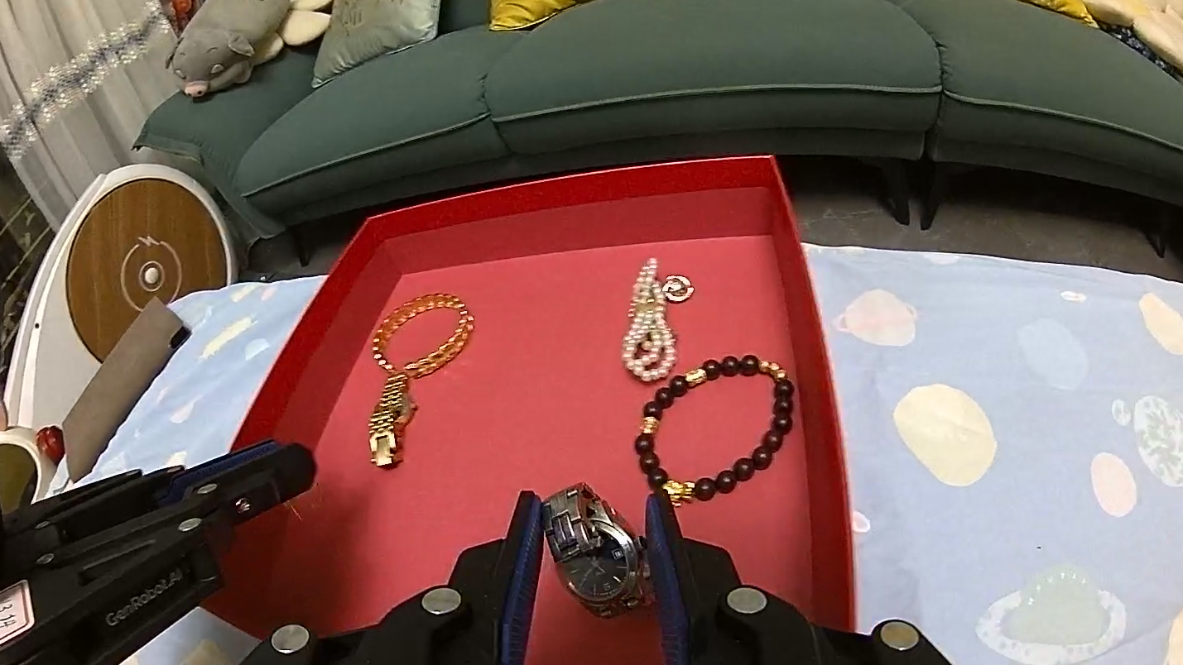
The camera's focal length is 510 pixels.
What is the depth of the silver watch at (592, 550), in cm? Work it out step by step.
True span ≈ 2.1 cm
Endpoints: (555, 565), (635, 535)
Apparent span = √((635 − 555)² + (565 − 535)²) = 85 px
Depth = focal length × true span ÷ apparent span = 510 × 2.1 ÷ 85 = 12.6 cm
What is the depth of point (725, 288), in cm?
24.1
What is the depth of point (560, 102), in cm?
68.8
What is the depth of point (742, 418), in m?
0.195
